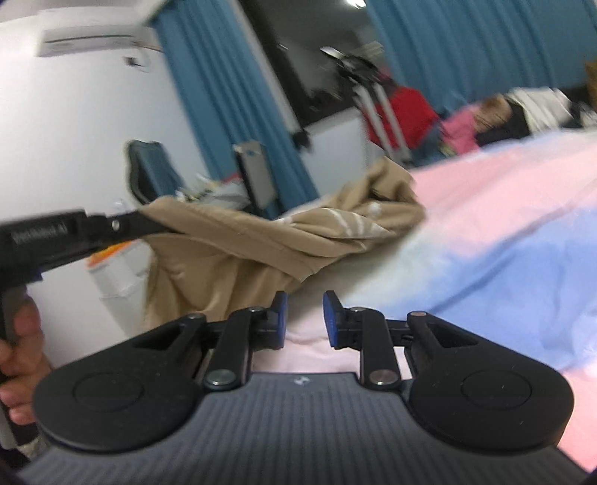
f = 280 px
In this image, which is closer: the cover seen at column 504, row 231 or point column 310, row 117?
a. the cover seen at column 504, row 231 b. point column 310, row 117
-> a
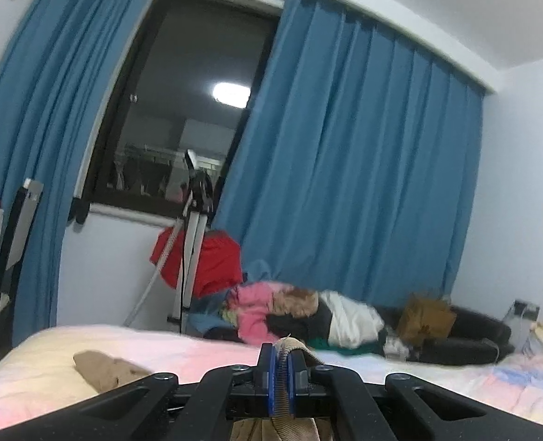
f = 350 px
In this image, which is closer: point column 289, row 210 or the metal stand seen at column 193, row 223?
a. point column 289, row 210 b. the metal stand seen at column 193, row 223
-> b
